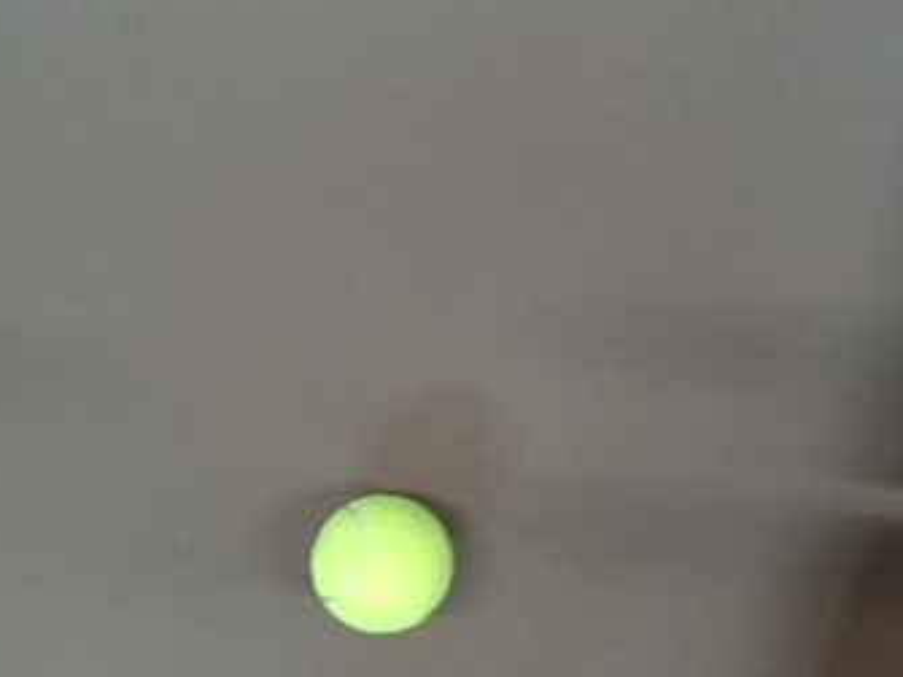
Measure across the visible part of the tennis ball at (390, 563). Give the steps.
True size ≈ 5.9 cm
Endpoints: (311, 563), (451, 563)
Apparent size = 451 − 311 = 140 px
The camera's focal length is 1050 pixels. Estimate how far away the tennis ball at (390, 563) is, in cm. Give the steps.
Depth = focal length × true size ÷ apparent size = 1050 × 5.9 ÷ 140 = 44.2 cm
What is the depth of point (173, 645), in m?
0.51
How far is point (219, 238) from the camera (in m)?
0.43
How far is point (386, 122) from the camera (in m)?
0.41
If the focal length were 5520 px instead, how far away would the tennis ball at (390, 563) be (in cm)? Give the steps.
Depth = focal length × true size ÷ apparent size = 5520 × 5.9 ÷ 140 = 232.6 cm
